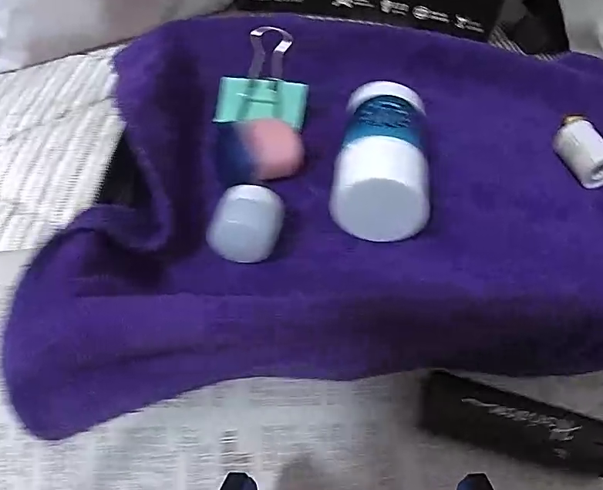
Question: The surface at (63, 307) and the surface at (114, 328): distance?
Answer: Estimated: 0.7 inches.

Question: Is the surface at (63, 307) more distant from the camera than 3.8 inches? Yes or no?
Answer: yes

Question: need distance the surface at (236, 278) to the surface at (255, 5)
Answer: It comes to 10.8 inches.

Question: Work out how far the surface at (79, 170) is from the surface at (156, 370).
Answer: Straight line: 5.4 inches.

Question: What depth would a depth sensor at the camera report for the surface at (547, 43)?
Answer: 14.9 inches or so.

